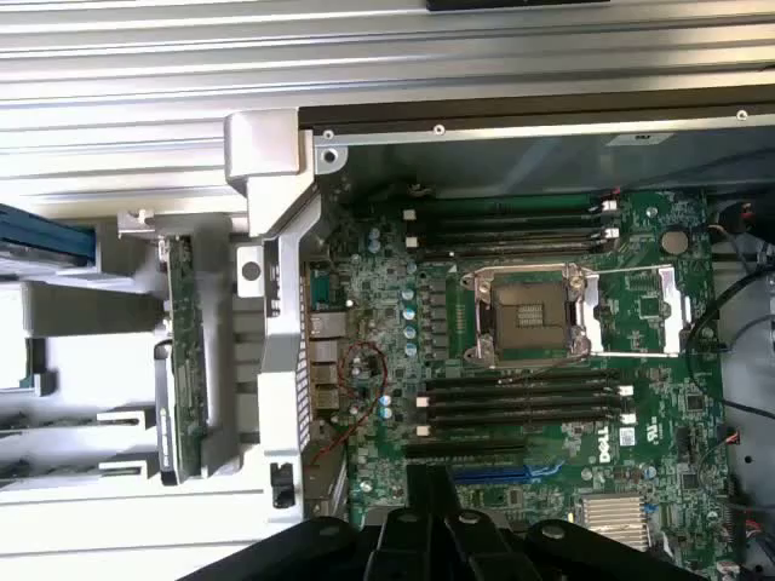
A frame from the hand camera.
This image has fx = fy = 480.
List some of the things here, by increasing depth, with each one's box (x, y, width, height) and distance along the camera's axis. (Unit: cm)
1. black plastic part: [270, 462, 25, 48], 20.8 cm
2. blue plastic part: [0, 205, 96, 60], 27.8 cm
3. silver heatsink: [581, 493, 68, 58], 34.5 cm
4. blue plastic part: [453, 462, 110, 22], 34.6 cm
5. black cable: [684, 266, 91, 154], 34.7 cm
6. black plastic part: [403, 439, 124, 20], 35.0 cm
7. black plastic part: [418, 382, 197, 21], 35.6 cm
8. black plastic part: [424, 369, 196, 23], 35.7 cm
9. green motherboard: [308, 191, 421, 384], 35.9 cm

